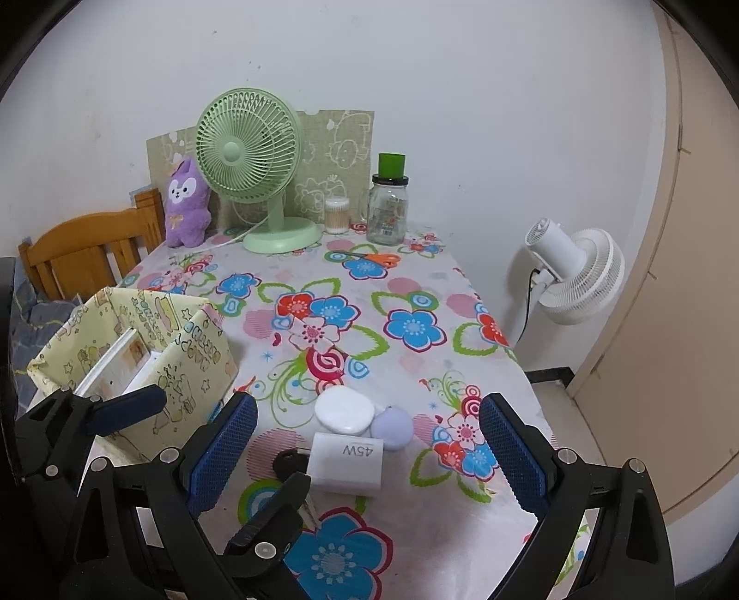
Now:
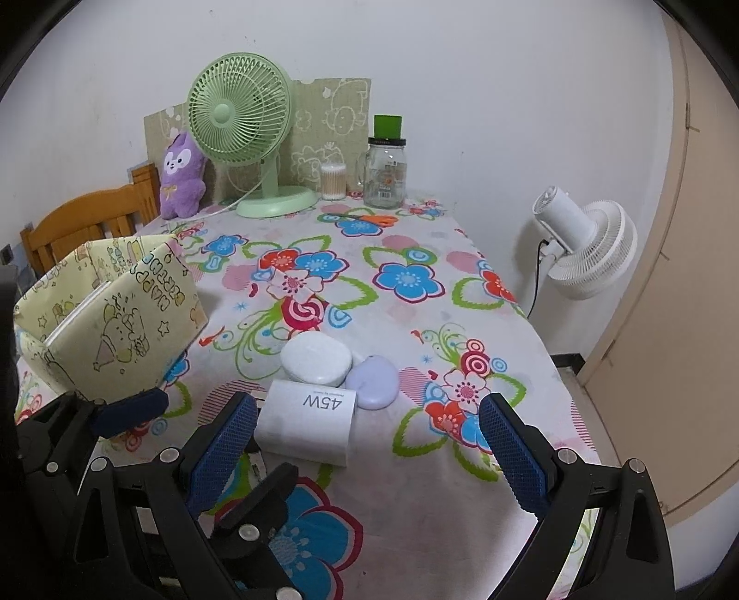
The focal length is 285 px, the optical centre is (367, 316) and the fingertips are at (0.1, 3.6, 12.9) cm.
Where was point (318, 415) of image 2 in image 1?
[356, 461]
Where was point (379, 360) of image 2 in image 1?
[396, 410]
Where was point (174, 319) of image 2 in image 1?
[213, 376]
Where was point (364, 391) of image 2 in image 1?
[386, 437]
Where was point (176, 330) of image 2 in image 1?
[214, 384]
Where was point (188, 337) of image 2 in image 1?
[223, 388]
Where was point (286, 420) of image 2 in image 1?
[330, 466]
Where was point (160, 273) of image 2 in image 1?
[200, 338]
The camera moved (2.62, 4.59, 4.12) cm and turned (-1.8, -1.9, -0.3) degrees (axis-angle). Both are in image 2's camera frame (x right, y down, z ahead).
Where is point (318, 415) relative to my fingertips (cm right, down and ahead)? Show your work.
In image 1: (356, 461)
Lens distortion: small
Without the rotation = (356, 461) rotated by (1.8, 1.9, 0.3) degrees = (365, 450)
Disparity in x = 365 - 318 = 47 px
Pixels from centre = 365 - 367 = -2 px
Depth = (focal length · move right - pixels from centre · move ahead) / disparity = (285 · 2.62 - (-2) · 4.12) / 47 = (746.7 - (-8.24)) / 47 = 754.94 / 47 = 16.1 cm
Right of the camera ≈ -2.9 cm
Down from the camera ≈ 5.9 cm
Offset = (right, down, depth) - fingertips = (-2.9, 5.9, 16.1) - (0.1, 3.6, 12.9) = (-3.0, 2.3, 3.2) cm
If I closed now, would that point be between the fingertips? no
